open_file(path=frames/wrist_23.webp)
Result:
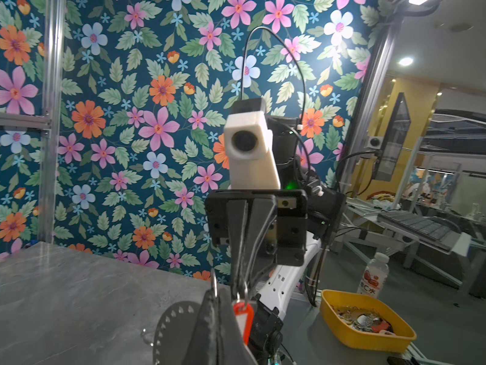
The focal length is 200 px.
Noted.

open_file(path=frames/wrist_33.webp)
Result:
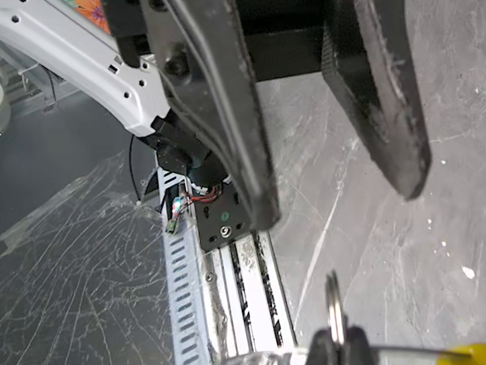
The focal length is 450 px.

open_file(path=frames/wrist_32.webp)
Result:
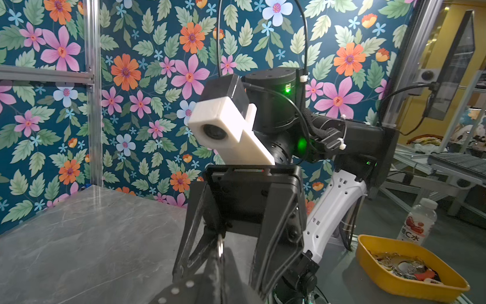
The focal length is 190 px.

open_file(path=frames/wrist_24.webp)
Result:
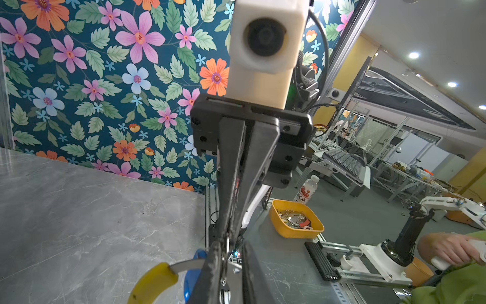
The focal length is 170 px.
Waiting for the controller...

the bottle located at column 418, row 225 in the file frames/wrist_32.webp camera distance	29.7 in
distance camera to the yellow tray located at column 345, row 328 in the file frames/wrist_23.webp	24.1 in
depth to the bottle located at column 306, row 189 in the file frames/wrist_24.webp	35.7 in
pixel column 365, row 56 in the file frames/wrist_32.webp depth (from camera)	24.9 in
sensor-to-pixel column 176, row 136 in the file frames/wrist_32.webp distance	28.9 in
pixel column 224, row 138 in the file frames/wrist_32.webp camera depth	6.0 in
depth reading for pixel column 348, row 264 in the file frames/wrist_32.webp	25.9 in
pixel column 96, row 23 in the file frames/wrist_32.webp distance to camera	24.9 in
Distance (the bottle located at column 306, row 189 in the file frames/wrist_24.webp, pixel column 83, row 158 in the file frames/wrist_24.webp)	40.2 in
